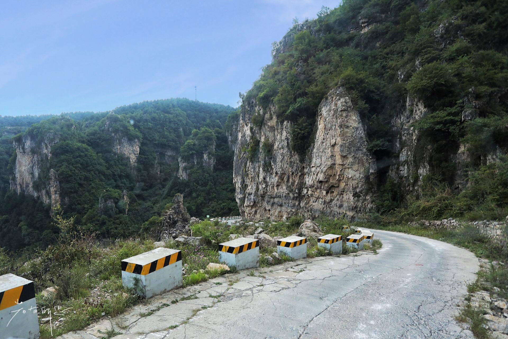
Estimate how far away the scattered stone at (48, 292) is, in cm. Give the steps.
Endpoints: (41, 293), (56, 290)
Actual size ≈ 26.4 cm
Apparent size = √((56 − 41)² + (293 − 290)²) = 15 px
Focal length ≈ 260 px
Depth = focal length × actual size / apparent size = 260 × 26.4 / 15 = 457.6 cm
